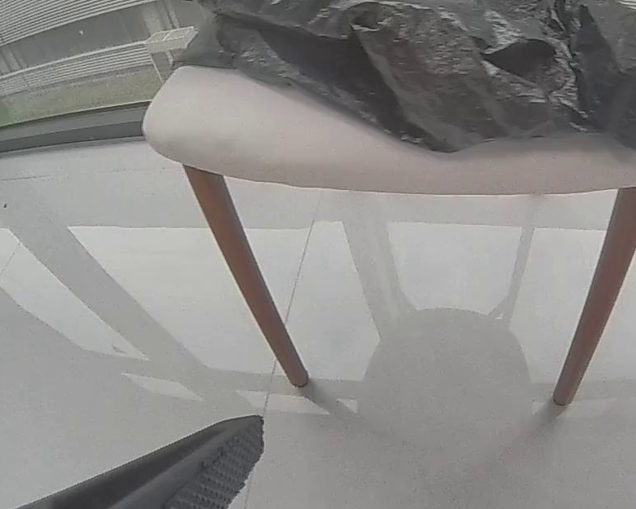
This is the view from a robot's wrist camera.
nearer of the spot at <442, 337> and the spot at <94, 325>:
spot at <442, 337>
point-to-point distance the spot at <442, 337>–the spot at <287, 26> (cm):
47.0
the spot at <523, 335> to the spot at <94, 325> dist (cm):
73.0
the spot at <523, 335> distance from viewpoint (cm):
54.0
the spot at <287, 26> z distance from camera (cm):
22.8
